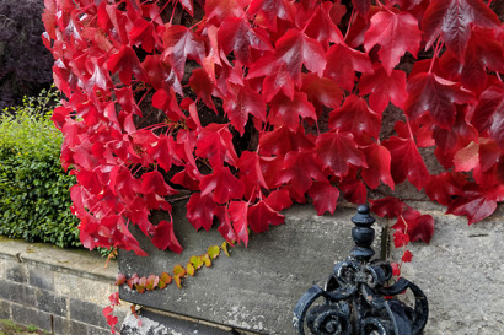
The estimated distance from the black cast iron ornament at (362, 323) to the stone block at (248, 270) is 389 millimetres.
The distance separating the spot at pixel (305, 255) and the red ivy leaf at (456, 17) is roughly 569 millimetres.
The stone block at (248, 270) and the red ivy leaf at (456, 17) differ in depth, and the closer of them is the red ivy leaf.
